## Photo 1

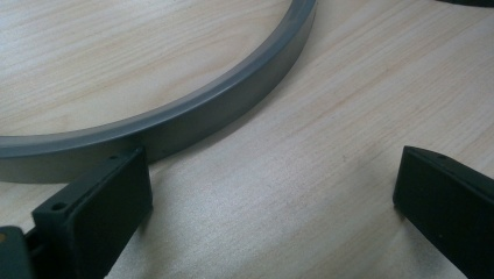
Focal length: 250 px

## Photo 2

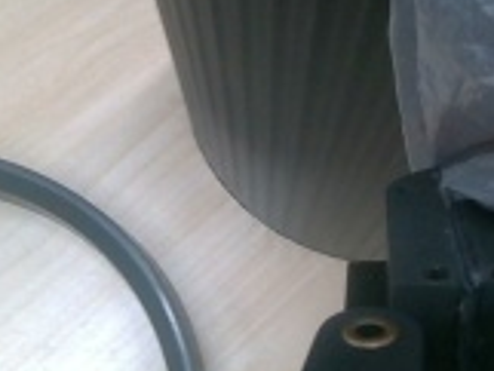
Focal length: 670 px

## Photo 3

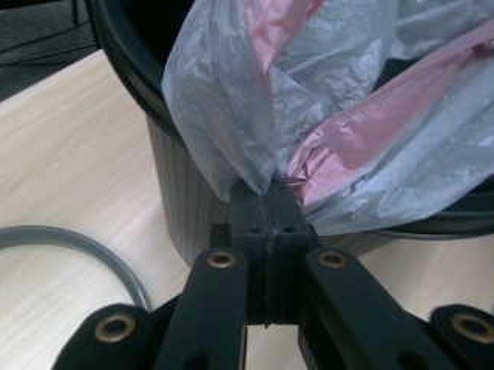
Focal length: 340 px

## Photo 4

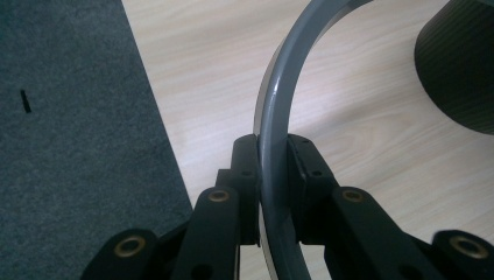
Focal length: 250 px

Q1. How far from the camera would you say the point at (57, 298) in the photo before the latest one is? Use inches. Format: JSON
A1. {"value_in": 12.2}

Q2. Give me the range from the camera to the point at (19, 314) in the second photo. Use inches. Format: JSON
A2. {"value_in": 12.0}

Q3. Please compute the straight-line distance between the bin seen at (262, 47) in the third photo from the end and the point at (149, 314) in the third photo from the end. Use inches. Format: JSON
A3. {"value_in": 6.2}

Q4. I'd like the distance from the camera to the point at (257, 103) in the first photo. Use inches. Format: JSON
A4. {"value_in": 4.6}

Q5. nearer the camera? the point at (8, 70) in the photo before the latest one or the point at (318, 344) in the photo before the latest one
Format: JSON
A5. {"value": "point at (318, 344) in the photo before the latest one"}

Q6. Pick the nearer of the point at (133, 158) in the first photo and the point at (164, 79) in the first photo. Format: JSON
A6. {"value": "point at (133, 158) in the first photo"}

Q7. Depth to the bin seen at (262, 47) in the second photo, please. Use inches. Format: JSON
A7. {"value_in": 6.7}

